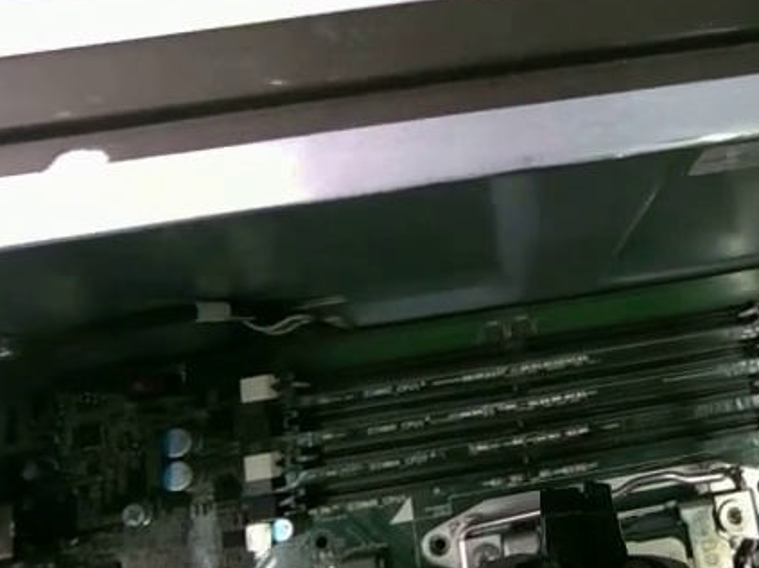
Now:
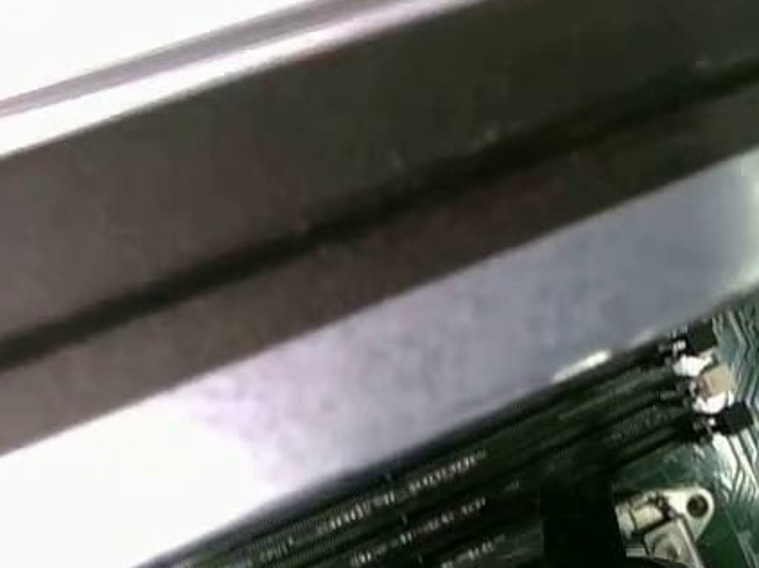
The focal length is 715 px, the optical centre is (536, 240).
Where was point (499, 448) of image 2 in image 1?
[608, 392]
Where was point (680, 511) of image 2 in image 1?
[751, 486]
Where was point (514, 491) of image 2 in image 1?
[612, 429]
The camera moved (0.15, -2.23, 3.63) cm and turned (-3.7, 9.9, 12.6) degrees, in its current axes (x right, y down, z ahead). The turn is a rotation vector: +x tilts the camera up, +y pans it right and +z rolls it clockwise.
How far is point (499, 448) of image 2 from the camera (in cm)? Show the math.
In image 1: (608, 392)
Lens distortion: small
Corrected for the turn = (608, 392) rotated by (3.7, -9.9, -12.6) degrees = (511, 338)
Parallax in y = 338 - 448 = -110 px
Pixels from centre = 338 - 240 = 98 px
Depth = (focal length * move down - pixels from centre * move ahead) / parallax = (715 * (-2.23) - 98 * 3.63) / (-110) = (-1594.45 - 355.74) / (-110) = -1950.19 / (-110) = 17.7 cm
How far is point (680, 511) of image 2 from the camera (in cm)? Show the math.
In image 1: (751, 486)
Lens distortion: small
Corrected for the turn = (751, 486) rotated by (3.7, -9.9, -12.6) degrees = (660, 391)
Parallax in y = 391 - 511 = -120 px
Pixels from centre = 391 - 240 = 151 px
Depth = (focal length * move down - pixels from centre * move ahead) / parallax = (715 * (-2.23) - 151 * 3.63) / (-120) = (-1594.45 - 548.13) / (-120) = -2142.58 / (-120) = 17.9 cm
